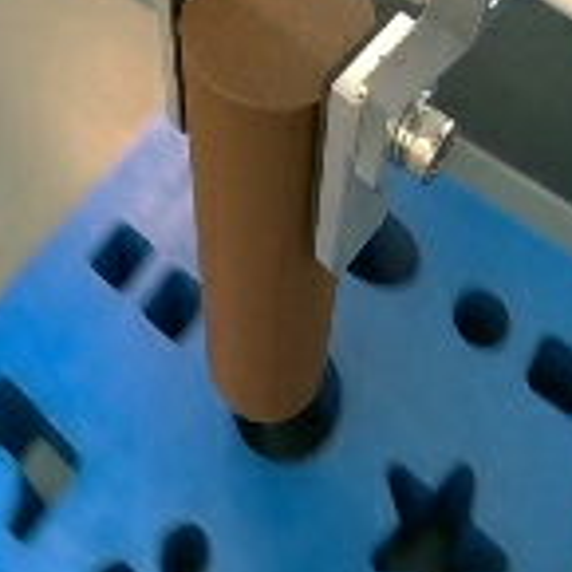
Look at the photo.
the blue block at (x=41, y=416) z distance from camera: 24.0 cm
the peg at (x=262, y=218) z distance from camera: 13.2 cm
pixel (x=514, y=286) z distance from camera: 25.9 cm
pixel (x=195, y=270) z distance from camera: 26.2 cm
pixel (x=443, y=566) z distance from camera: 25.5 cm
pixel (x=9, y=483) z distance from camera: 22.1 cm
